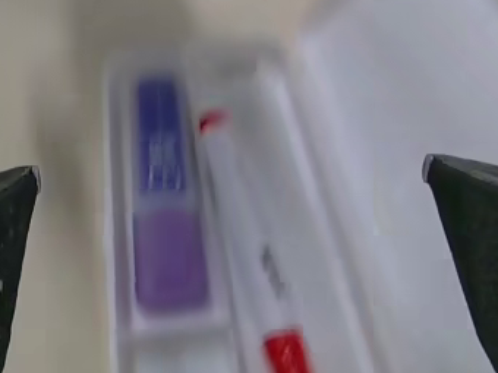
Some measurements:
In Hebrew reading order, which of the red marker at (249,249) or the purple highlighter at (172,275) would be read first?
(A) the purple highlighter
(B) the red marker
(B)
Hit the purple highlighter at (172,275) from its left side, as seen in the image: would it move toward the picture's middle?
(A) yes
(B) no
(A)
